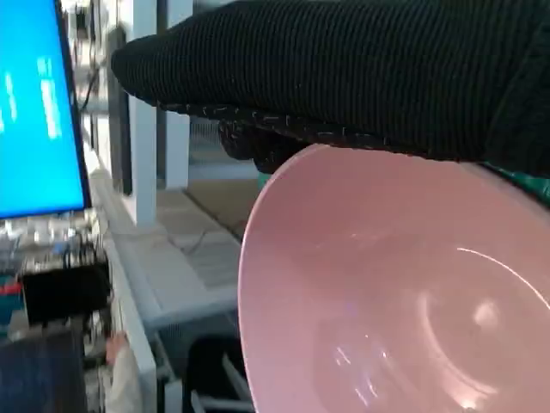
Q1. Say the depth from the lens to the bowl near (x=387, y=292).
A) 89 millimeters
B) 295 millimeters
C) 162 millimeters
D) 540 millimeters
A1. C) 162 millimeters

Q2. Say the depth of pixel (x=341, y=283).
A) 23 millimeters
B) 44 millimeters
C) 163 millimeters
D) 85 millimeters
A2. C) 163 millimeters

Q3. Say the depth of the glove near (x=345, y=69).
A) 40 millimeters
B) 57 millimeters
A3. B) 57 millimeters

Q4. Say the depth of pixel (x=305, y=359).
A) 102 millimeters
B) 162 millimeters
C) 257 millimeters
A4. B) 162 millimeters

